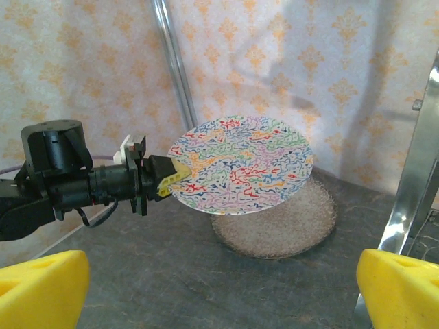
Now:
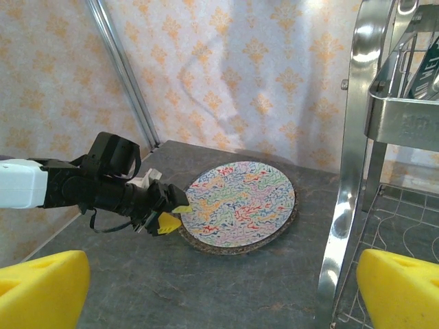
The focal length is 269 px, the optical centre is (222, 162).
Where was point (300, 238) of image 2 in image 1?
[335, 254]
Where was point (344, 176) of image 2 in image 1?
[400, 198]
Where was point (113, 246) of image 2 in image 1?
[149, 233]
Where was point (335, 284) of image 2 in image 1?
hidden
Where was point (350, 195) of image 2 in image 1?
[404, 218]
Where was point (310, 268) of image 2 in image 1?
[343, 285]
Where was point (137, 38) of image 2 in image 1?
[193, 37]
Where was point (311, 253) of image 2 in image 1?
[345, 271]
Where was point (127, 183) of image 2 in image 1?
moved
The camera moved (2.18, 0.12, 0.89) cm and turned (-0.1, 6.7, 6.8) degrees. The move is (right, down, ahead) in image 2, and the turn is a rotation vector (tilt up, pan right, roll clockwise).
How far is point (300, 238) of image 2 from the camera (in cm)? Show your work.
Same point in image 1: (335, 254)
Lens distortion: small
Corrected for the turn = (335, 254) rotated by (0.1, -6.7, -6.8) degrees = (309, 238)
Parallax in x = 309 - 300 = 9 px, too small to triangulate
Estimated depth: about 50.6 cm
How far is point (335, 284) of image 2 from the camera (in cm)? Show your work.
Same point in image 1: hidden, so can't triangulate
Estimated depth: about 28.4 cm
